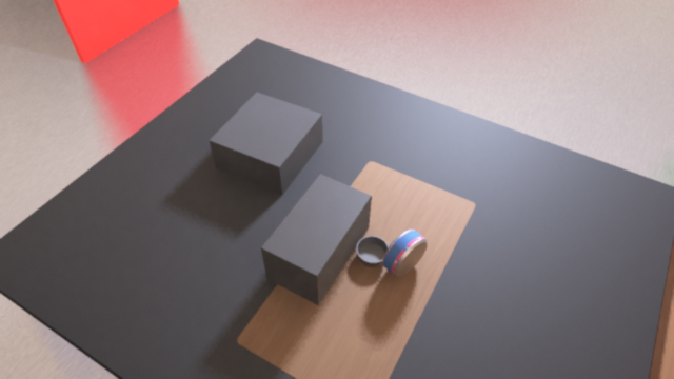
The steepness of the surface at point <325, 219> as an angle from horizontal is 0°.
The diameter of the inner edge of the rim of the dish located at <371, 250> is 5.6 cm.
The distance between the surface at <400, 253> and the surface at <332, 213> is 13.7 cm.
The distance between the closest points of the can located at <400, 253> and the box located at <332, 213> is 6.4 cm.
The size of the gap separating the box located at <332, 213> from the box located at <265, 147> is 8.5 cm.
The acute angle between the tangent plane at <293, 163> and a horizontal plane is 90°.
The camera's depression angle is 49°.
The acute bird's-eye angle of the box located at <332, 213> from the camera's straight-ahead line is 29°.
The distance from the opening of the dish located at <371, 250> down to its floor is 1.9 cm.
